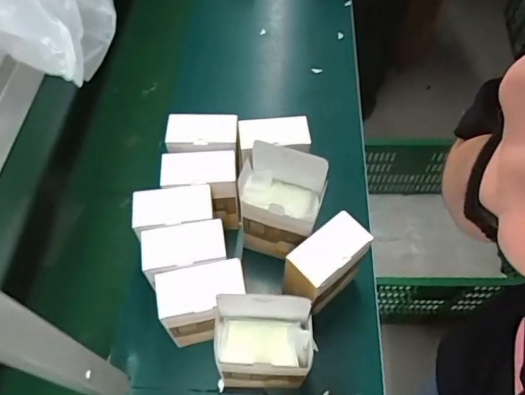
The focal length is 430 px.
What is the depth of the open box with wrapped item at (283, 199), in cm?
71.8
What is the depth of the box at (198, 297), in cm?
66.0
